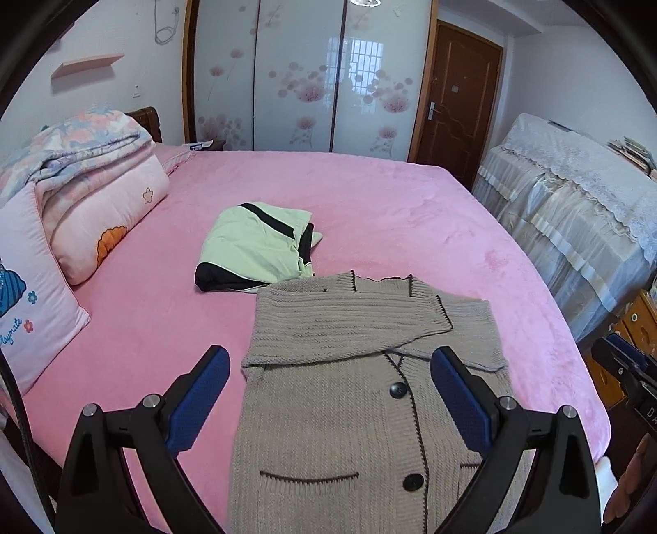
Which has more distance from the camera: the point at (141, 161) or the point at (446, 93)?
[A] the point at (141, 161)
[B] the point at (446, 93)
B
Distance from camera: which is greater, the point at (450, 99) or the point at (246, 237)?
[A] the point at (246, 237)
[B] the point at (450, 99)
B
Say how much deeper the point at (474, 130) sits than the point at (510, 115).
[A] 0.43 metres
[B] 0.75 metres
A
